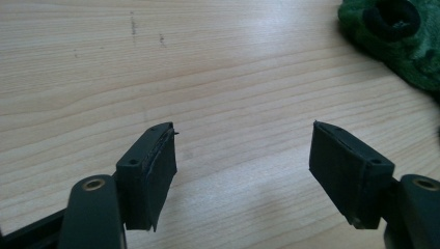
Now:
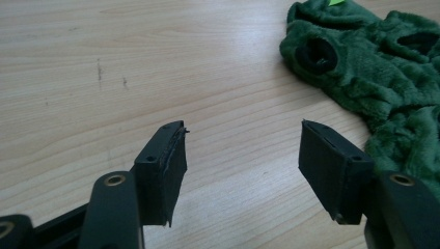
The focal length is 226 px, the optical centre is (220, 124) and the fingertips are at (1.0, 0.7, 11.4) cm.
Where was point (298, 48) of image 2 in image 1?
[366, 10]
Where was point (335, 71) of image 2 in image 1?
[415, 37]
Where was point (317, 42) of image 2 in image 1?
[390, 3]
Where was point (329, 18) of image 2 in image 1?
out of view
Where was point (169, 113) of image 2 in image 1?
[212, 76]
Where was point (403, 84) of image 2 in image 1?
out of view
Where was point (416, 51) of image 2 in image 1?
out of view
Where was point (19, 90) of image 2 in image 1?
[45, 39]
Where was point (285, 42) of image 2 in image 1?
[345, 6]
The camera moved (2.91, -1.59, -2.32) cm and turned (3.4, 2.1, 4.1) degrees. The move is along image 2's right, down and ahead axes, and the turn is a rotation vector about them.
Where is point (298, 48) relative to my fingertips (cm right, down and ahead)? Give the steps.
Match in image 1: (366, 10)
Lens distortion: small
Without the rotation = (366, 10) rotated by (-3.4, -2.1, -4.1) degrees = (343, 19)
Disparity in x = 343 - 298 = 45 px
Pixels from centre = 343 - 220 = 123 px
Depth = (focal length · move right - pixels from centre · move ahead) / disparity = (226 · 2.91 - 123 · (-2.32)) / 45 = (657.66 - (-285.36)) / 45 = 943.02 / 45 = 21.0 cm
Right of the camera = (x - centre x) · depth / focal length = (298 - 220) · 21.0 / 226 = 7.2 cm
Down from the camera = (y - centre y) · depth / focal length = (48 - 124) · 21.0 / 226 = -7.1 cm
Offset = (right, down, depth) - fingertips = (7.2, -7.1, 21.0) - (1.0, 0.7, 11.4) = (6.2, -7.8, 9.6) cm
If I closed now, would that point be between the fingertips? no
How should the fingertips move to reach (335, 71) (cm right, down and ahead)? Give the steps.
Match in image 1: (415, 37)
Lens distortion: small
Without the rotation = (415, 37) rotated by (-3.4, -2.1, -4.1) degrees = (391, 42)
Disparity in x = 391 - 335 = 56 px
Pixels from centre = 391 - 220 = 171 px
Depth = (focal length · move right - pixels from centre · move ahead) / disparity = (226 · 2.91 - 171 · (-2.32)) / 56 = (657.66 - (-396.72)) / 56 = 1054.38 / 56 = 18.8 cm
Right of the camera = (x - centre x) · depth / focal length = (335 - 220) · 18.8 / 226 = 9.6 cm
Down from the camera = (y - centre y) · depth / focal length = (71 - 124) · 18.8 / 226 = -4.4 cm
Offset = (right, down, depth) - fingertips = (9.6, -4.4, 18.8) - (1.0, 0.7, 11.4) = (8.6, -5.1, 7.4) cm
If I closed now, would that point be between the fingertips? no
